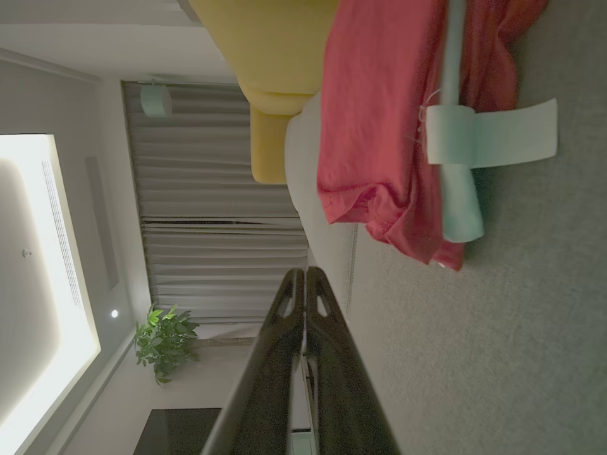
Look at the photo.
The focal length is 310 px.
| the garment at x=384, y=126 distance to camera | 0.2 metres |
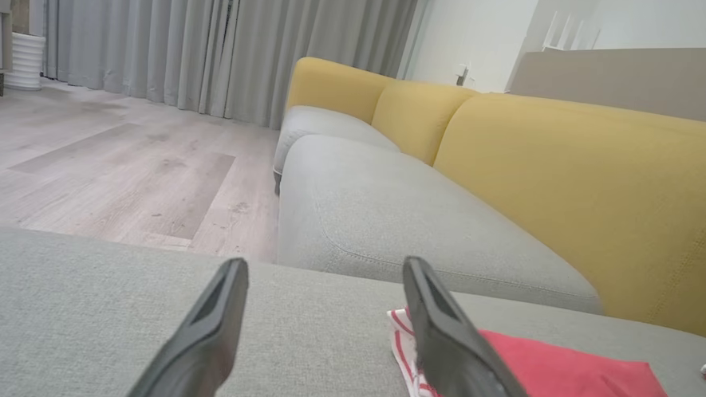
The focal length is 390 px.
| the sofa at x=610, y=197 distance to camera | 0.8 metres |
